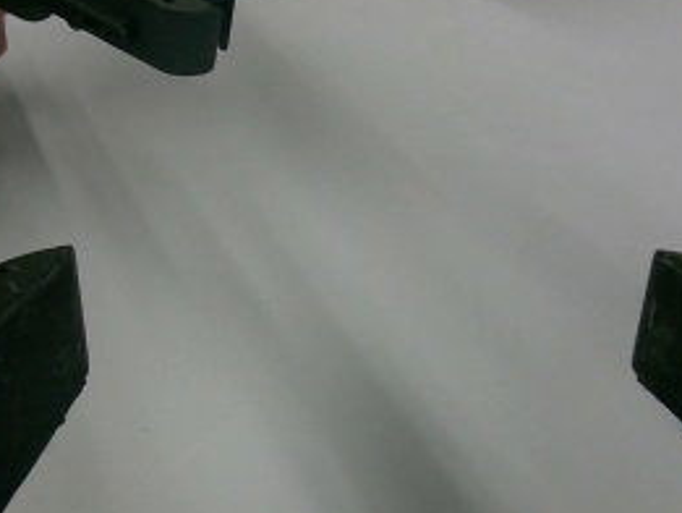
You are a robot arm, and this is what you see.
The z-distance from the camera to the surface at <505, 417> is 16 cm.
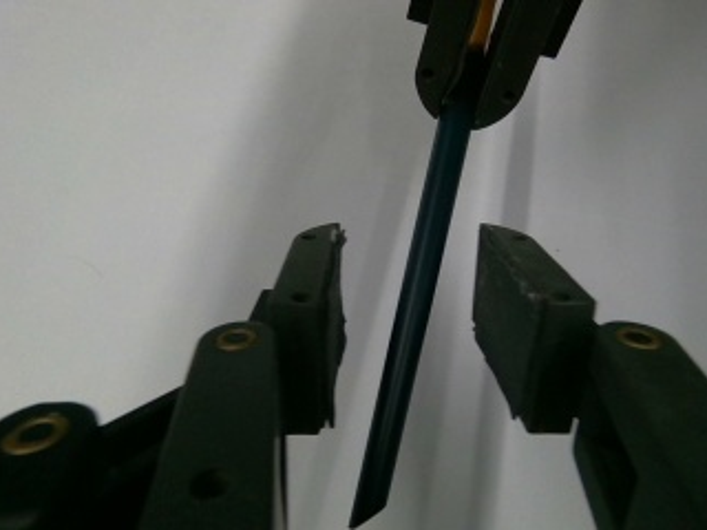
The z-distance from the camera to the surface at <330, 467> is 13 cm.
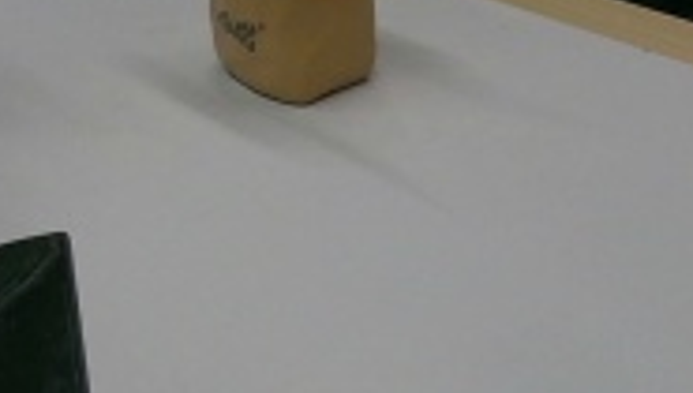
The z-distance from the camera to the surface at <496, 282> is 28 cm.
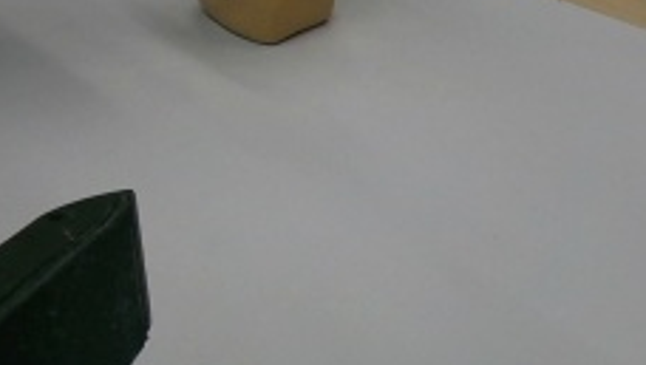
The z-distance from the camera to the surface at <145, 117> is 30 cm.
